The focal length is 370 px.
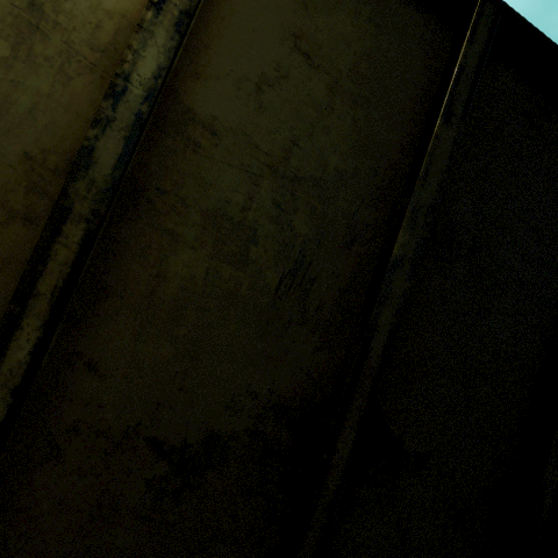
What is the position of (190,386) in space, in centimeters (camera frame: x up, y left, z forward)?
(-37, 31, 131)

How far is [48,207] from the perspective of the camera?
1118mm

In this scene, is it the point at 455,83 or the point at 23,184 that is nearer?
the point at 23,184

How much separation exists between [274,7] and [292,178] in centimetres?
64

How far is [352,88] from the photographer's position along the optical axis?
4.82 ft

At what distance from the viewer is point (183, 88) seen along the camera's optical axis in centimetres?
124

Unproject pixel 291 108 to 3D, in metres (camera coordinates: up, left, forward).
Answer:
(0.65, -0.04, 1.38)

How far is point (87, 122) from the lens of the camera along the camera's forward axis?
114 centimetres

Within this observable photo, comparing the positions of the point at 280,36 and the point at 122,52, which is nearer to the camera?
the point at 122,52

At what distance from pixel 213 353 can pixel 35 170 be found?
0.83m

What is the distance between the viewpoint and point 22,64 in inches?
41.9

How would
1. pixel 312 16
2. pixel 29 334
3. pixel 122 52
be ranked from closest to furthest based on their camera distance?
pixel 29 334
pixel 122 52
pixel 312 16

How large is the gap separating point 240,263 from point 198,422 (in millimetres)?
580

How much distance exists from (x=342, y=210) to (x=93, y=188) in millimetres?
906

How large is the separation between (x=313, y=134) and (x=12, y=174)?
1.04m

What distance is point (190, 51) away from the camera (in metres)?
1.24

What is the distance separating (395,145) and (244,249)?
31.0 inches

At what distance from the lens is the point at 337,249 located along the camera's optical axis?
1487mm

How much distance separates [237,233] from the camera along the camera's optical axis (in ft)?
4.39

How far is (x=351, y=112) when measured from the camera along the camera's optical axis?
1.47 m

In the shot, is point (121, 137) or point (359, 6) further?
point (359, 6)

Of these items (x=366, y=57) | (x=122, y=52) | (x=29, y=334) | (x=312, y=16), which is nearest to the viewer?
(x=29, y=334)

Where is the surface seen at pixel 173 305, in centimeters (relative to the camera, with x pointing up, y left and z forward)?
(-9, 37, 128)
